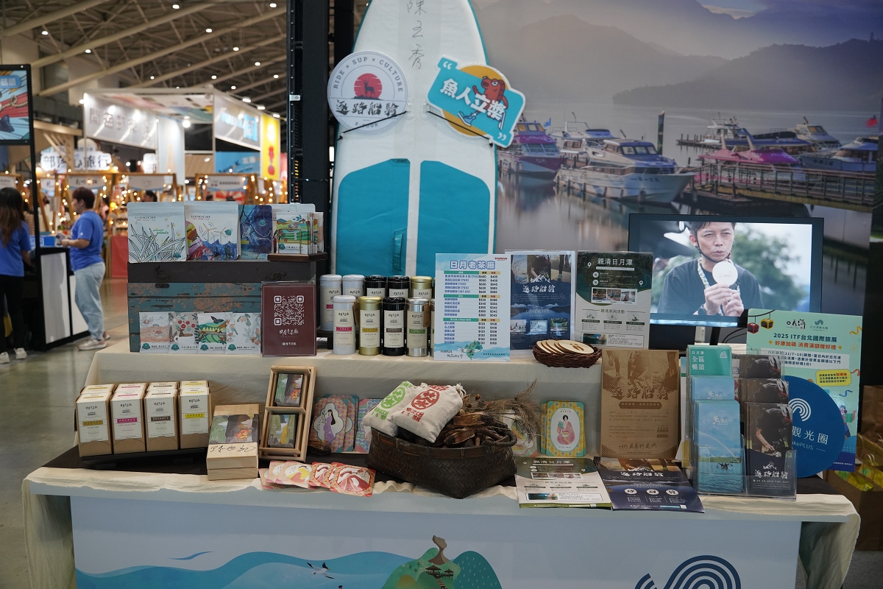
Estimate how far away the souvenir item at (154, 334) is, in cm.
199.1
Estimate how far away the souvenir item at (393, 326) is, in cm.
201.3
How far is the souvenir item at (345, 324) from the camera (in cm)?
200.4
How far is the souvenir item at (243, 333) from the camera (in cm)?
199.0
